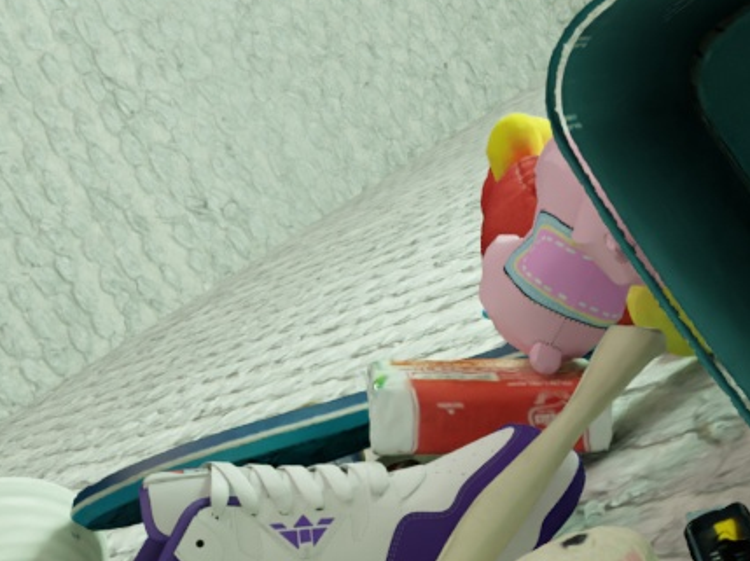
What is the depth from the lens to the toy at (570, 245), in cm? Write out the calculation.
Opposite edges: (497, 126), (620, 325)
Real size parallel to the image plane ≈ 10.9 cm
Apparent size = sqrt((620 - 497)^2 + (325 - 126)^2) = 234 px
Focal length ≈ 1600 px
Depth = focal length * real size / apparent size = 1600 * 10.9 / 234 = 74.5 cm
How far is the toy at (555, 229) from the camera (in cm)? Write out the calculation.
Opposite edges: (501, 118), (597, 328)
Real size parallel to the image plane ≈ 13.8 cm
Apparent size = sqrt((597 - 501)^2 + (328 - 118)^2) = 231 px
Depth = focal length * real size / apparent size = 1600 * 13.8 / 231 = 95.6 cm
